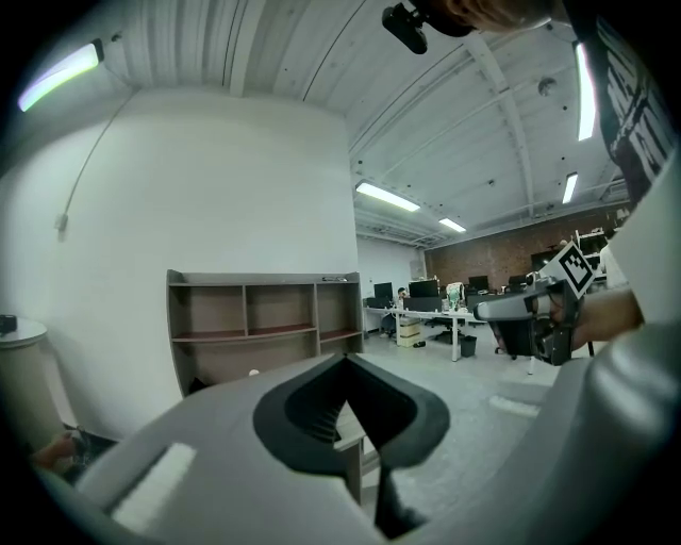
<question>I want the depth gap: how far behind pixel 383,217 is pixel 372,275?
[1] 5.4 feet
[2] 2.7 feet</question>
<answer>[2] 2.7 feet</answer>
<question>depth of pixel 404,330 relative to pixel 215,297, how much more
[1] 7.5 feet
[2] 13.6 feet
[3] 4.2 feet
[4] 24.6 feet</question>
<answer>[1] 7.5 feet</answer>
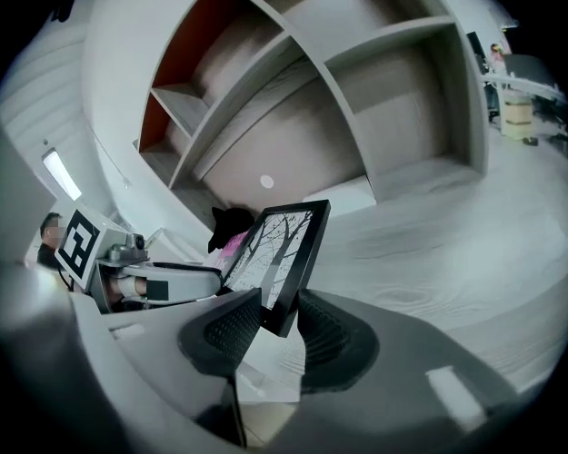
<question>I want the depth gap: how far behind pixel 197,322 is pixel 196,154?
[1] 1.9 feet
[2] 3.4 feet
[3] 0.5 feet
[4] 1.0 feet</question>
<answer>[4] 1.0 feet</answer>
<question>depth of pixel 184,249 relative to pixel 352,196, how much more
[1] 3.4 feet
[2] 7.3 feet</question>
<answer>[1] 3.4 feet</answer>
